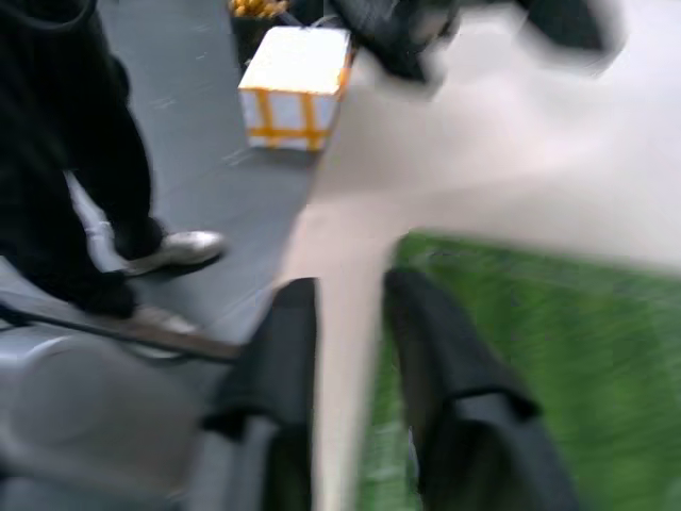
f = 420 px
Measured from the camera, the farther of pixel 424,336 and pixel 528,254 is pixel 528,254.
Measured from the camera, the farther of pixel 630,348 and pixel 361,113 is pixel 361,113.
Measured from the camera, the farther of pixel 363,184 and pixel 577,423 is pixel 363,184.
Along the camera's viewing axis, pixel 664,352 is 163 millimetres out.
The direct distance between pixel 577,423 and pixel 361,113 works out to 198 millimetres.
